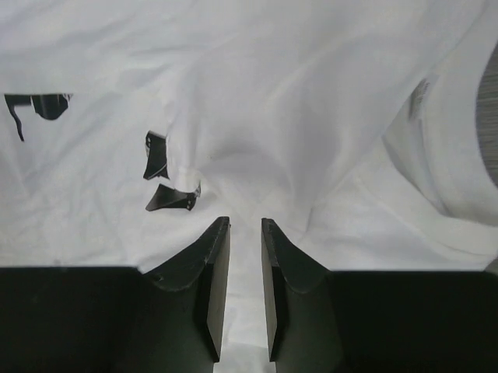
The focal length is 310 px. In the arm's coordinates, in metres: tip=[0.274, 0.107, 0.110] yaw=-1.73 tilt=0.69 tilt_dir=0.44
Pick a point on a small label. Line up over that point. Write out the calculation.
Small label: at (421, 93)
Where the gripper would land: (299, 174)
Error right in the picture ~ 0.072 m
Error up in the picture ~ 0.060 m
Picture right, in the arm's axes = (cos(yaw), sin(yaw)) = (cos(-1.73), sin(-1.73)) = (-0.159, -0.987)
Picture up, in the arm's axes = (-sin(yaw), cos(yaw)) = (0.987, -0.159)
Move = error right * picture right + error up * picture up = 0.072 * (-0.159, -0.987) + 0.060 * (0.987, -0.159) = (0.048, -0.081) m
New position = tip + move = (0.274, 0.107) + (0.048, -0.081) = (0.322, 0.026) m
Length of the move = sqrt(0.048**2 + (-0.081)**2) = 0.094 m
Already lined up (within 0.02 m)? 0.094 >= 0.02, so no
